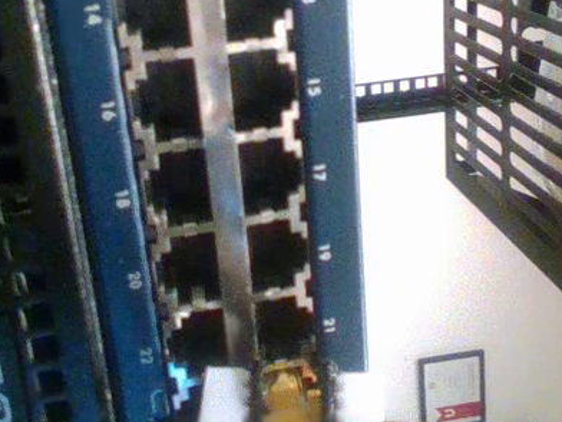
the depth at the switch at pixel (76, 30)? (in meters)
Roughly 0.124 meters from the viewpoint.
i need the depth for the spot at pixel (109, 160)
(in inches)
It's roughly 5.2 inches from the lens.
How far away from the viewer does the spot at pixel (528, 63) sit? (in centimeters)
About 44.4 centimeters.
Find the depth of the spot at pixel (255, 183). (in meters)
Looks like 0.139 meters.
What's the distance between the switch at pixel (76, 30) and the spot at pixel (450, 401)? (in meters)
roughly 3.830 meters
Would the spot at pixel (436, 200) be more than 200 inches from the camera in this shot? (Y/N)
N
